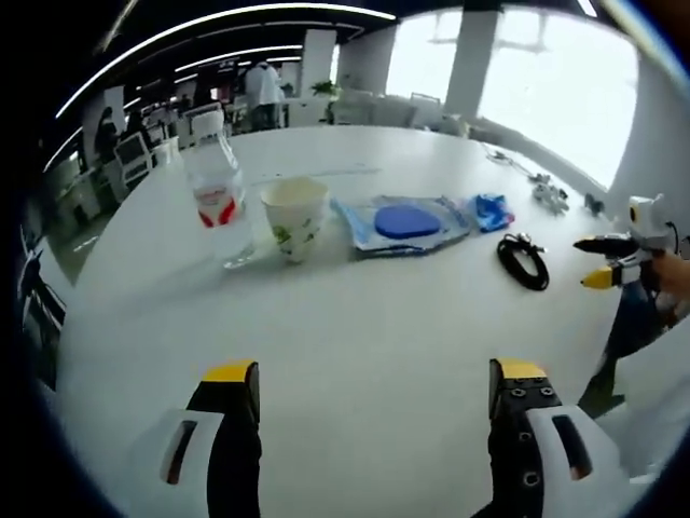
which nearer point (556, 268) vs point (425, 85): point (556, 268)
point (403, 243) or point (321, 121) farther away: point (321, 121)
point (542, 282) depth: 28.1 cm
